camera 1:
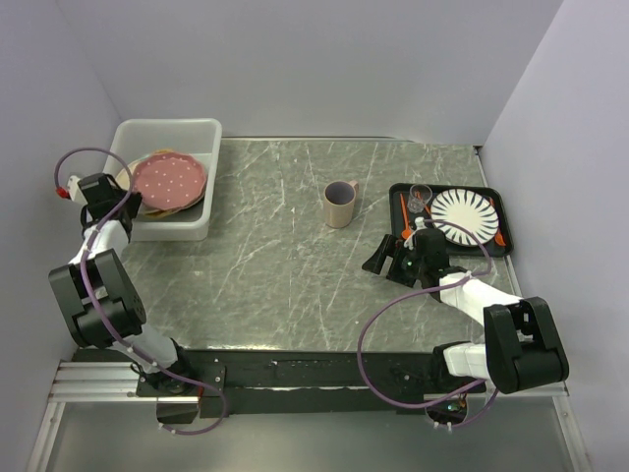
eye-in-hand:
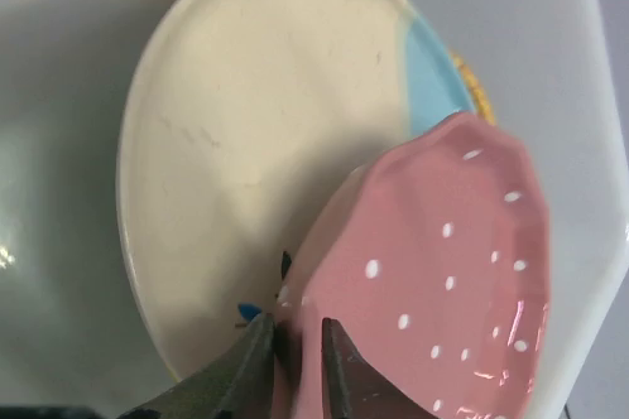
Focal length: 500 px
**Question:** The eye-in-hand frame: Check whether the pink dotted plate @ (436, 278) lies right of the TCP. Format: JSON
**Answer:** {"estimate": true}

